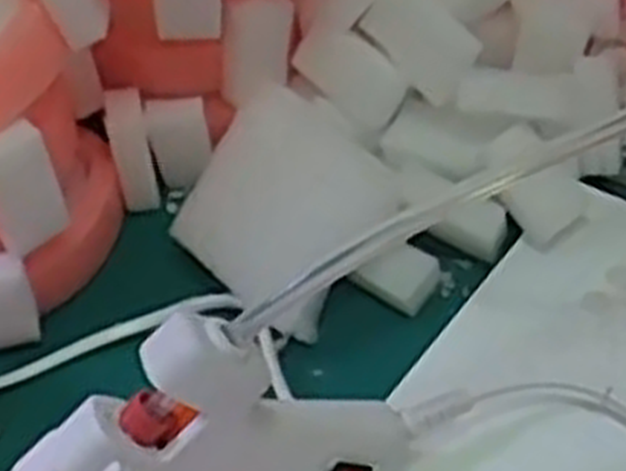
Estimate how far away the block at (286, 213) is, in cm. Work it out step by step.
Endpoints: (342, 127), (234, 294)
True size ≈ 7.7 cm
Size in the image = sqrt((342 - 234)^2 + (294 - 127)^2) = 199 px
Focal length ≈ 1190 px
Distance from the camera = focal length * true size / size in the image = 1190 * 7.7 / 199 = 46.0 cm
